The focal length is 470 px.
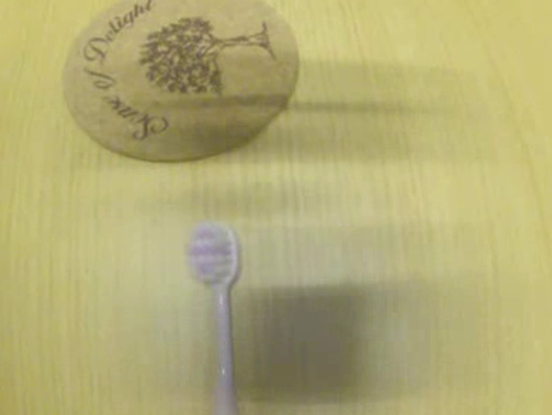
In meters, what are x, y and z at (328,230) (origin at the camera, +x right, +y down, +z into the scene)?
(0.015, 0.007, 0.135)

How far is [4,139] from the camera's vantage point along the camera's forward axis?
0.139 meters

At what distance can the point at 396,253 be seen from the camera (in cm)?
13.4

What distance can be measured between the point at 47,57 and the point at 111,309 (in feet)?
0.350

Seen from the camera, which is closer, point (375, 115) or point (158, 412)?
point (158, 412)

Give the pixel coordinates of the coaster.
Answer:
(180, 71)

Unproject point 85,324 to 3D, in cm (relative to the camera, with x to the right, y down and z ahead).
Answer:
(-5.5, 3.7, 12.3)

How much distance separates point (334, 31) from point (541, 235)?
104mm

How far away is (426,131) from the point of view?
0.483 feet

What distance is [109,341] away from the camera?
0.122m

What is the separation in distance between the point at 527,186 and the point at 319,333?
9.1cm

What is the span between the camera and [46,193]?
0.440ft

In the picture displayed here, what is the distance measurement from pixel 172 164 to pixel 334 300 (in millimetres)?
66

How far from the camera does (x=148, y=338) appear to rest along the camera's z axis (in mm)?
123

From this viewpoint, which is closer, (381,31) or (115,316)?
(115,316)

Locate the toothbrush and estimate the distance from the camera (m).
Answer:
(220, 347), 0.122 m

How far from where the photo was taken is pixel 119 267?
0.128 meters

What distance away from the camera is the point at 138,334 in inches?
4.83
